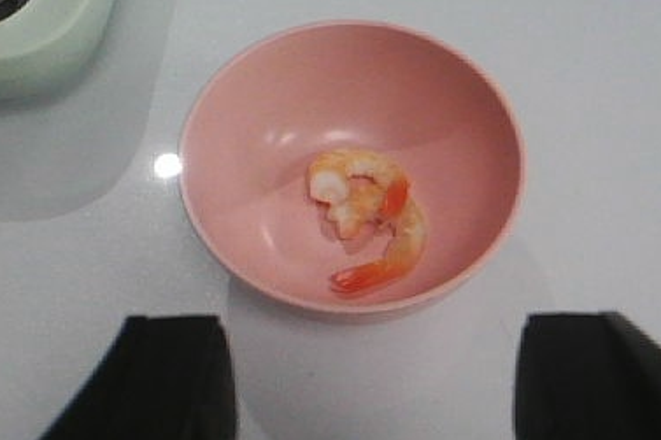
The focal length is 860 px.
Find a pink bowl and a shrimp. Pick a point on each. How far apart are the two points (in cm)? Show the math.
Pink bowl: at (314, 88), depth ~ 37.9 cm
Shrimp: at (404, 249), depth ~ 35.6 cm
Gap across the image ~ 7.8 cm
Depth gap = 37.9 - 35.6 = 2.3 cm
Total distance = sqrt(gap across the image**2 + depth gap**2) = sqrt(7.8**2 + 2.3**2) = 8.1 cm
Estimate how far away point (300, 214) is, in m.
0.370
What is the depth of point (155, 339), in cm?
10.2
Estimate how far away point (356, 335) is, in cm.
35.6
